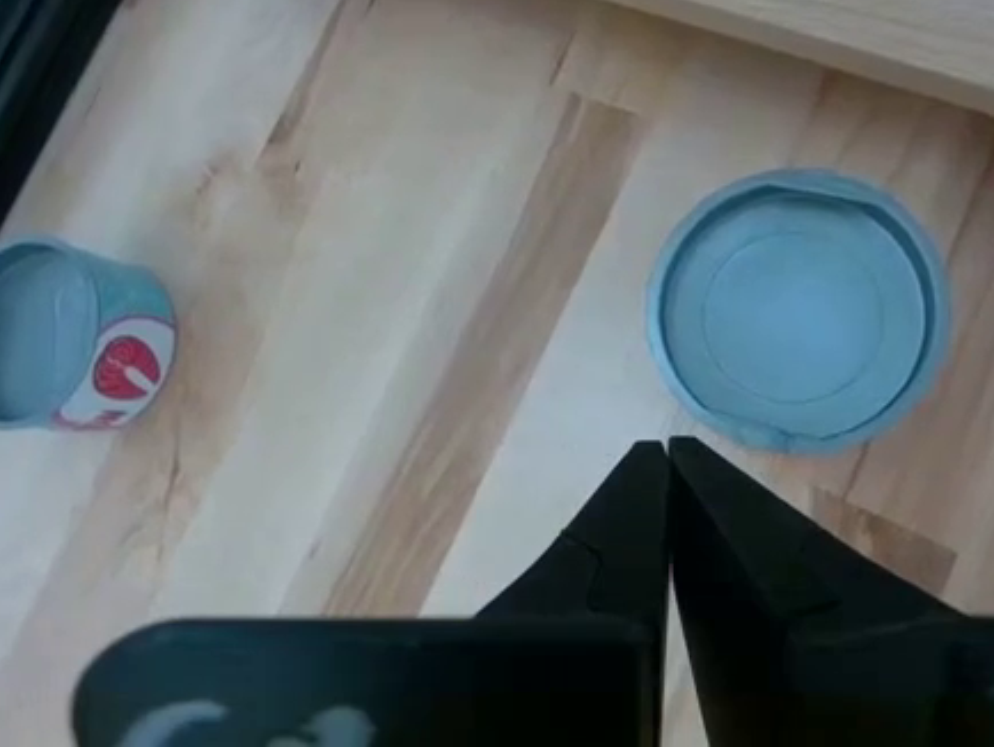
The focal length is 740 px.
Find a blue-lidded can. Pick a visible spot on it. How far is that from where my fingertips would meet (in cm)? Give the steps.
Where the fingertips would meet: pixel (662, 472), depth: about 11.0 cm
Blue-lidded can: pixel (53, 333), depth: about 24.3 cm
Ahead = object depth - fingertip depth = 24.3 - 11.0 = 13.3 cm
Right of the fingertips: about -18.8 cm
Down from the fingertips: about -2.2 cm
Total distance = sqrt(ahead^2 + right^2 + down^2) = sqrt(13.3^2 + (-18.8)^2 + (-2.2)^2) = 23.1 cm
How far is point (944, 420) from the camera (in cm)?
20.6
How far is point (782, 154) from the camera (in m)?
0.228
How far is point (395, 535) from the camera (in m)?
0.235
